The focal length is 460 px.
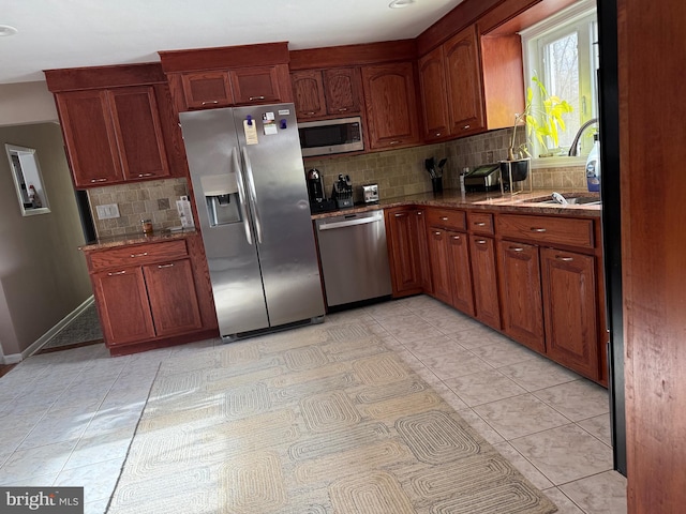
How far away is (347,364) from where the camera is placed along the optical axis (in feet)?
9.61

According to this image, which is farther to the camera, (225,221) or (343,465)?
(225,221)

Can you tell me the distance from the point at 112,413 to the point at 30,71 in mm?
2684

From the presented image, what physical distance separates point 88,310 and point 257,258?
325 cm

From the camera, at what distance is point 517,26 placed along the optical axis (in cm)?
304

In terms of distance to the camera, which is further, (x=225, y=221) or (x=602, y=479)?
(x=225, y=221)

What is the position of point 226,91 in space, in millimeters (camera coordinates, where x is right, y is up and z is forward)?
(-905, 1288, 3562)

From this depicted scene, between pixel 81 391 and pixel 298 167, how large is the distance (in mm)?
2196

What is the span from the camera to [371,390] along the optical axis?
2541 mm

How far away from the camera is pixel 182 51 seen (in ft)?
11.3

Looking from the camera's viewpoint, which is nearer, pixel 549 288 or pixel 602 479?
pixel 602 479

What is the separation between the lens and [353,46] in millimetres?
3953

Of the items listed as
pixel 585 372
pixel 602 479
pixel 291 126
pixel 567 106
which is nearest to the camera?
pixel 602 479

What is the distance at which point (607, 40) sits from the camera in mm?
1111

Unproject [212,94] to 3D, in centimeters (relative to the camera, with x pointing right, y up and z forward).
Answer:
(-101, 126, 355)

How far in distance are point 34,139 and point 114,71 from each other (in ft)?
7.73

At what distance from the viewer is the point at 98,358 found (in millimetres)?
3732

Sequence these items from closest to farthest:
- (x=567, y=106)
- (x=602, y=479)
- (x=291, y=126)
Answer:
(x=602, y=479)
(x=567, y=106)
(x=291, y=126)

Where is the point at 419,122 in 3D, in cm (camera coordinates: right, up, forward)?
(70, 124, 421)

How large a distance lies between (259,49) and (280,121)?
603mm

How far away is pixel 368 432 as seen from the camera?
2137 mm

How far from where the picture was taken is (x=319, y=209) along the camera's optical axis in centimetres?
396

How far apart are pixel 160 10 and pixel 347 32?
148 cm
